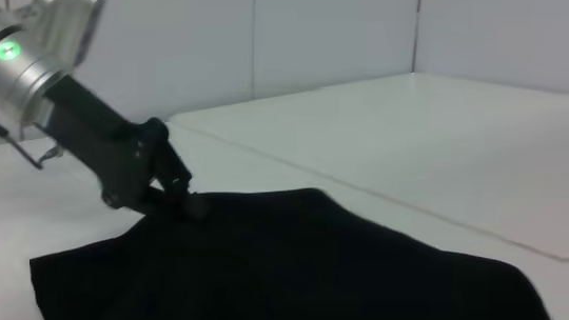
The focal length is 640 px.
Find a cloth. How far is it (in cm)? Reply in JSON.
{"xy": [285, 292], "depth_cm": 43.1}
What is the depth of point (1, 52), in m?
0.485
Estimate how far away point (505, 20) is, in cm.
114.0
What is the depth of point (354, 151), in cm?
78.1
